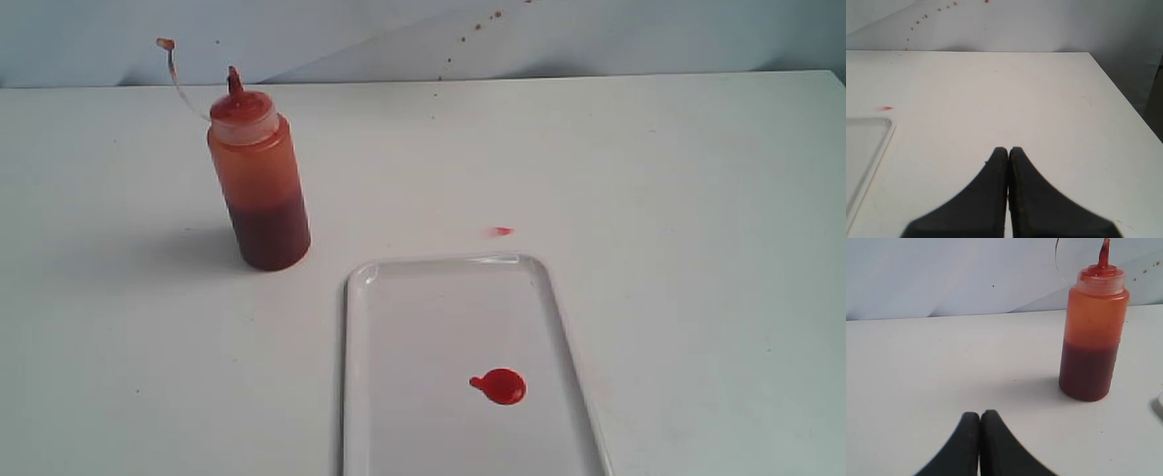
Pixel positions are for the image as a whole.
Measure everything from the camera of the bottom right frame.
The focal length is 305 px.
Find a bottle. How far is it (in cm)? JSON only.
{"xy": [1093, 329], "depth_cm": 38.0}
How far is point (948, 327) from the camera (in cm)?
66.0
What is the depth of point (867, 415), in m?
0.423
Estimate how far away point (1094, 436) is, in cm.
37.3
